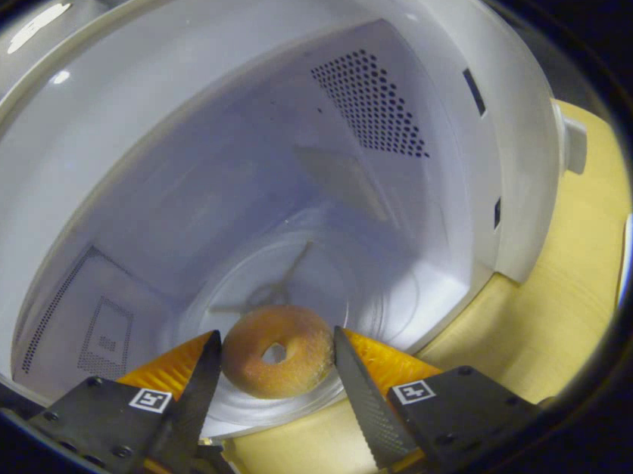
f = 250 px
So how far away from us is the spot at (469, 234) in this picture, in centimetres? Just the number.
11.3

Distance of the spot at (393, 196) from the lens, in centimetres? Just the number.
14.8

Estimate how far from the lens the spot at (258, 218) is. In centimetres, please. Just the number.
28.3

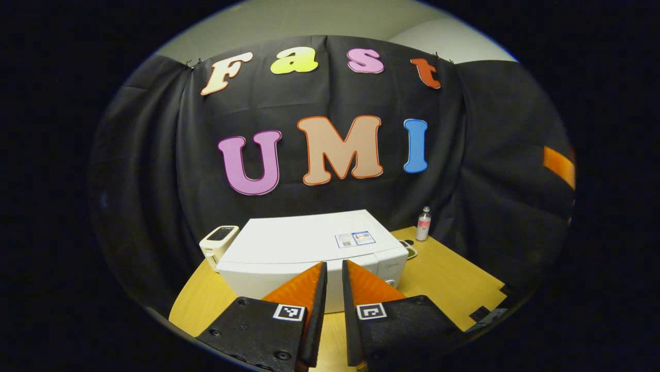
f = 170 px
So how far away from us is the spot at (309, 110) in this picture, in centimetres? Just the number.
60.3

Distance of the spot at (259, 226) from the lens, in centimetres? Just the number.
43.6

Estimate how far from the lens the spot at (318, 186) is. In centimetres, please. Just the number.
66.0

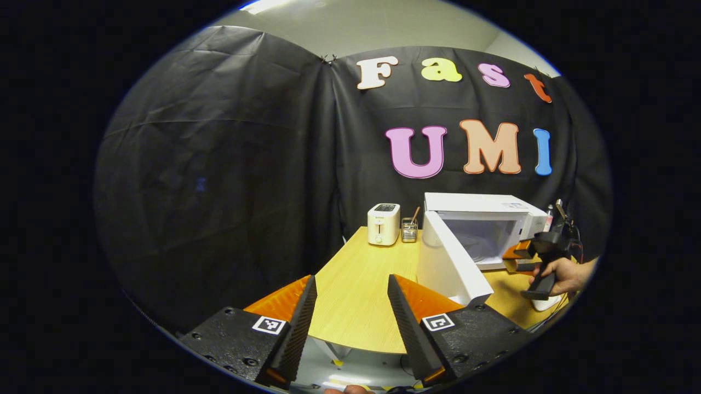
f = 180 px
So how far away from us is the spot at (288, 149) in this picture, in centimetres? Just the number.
64.5

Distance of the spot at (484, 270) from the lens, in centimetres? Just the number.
39.9

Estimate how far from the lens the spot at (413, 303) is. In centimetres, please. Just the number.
8.9

